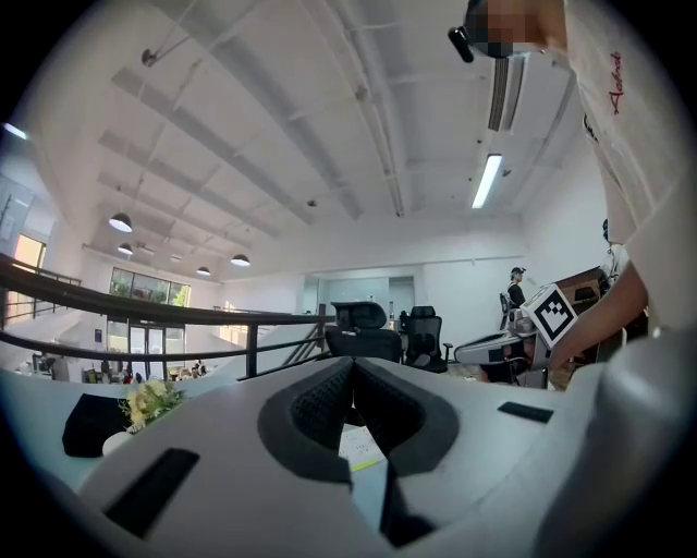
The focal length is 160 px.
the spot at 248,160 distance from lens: 2.56 meters.
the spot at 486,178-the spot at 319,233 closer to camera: The spot at 486,178.
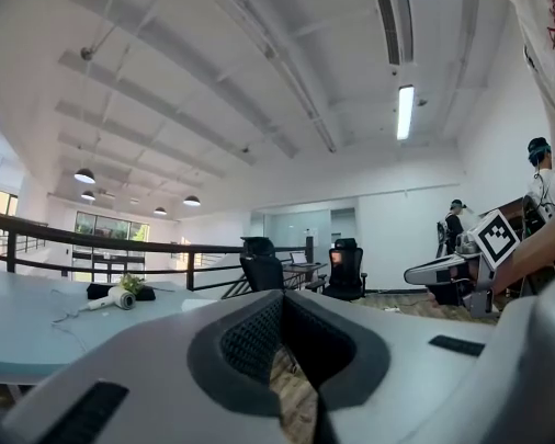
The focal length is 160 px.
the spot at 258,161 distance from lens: 5.23 meters.
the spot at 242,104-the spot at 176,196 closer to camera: The spot at 242,104.
